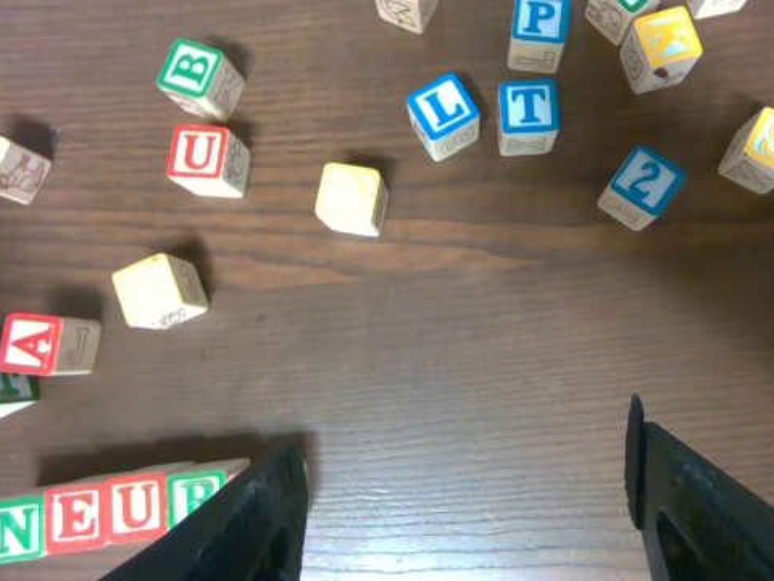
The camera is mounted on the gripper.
**Question:** To reach the yellow-faced cube located at column 162, row 296 from the image centre, should the gripper move towards or away from the image's left edge?
**Answer:** towards

**Question:** In a left-right mirrored copy of the photo, which side of the yellow-faced cube located at column 162, row 296 is the blue-faced cube located at column 441, row 107 on, right or left?
**Answer:** left

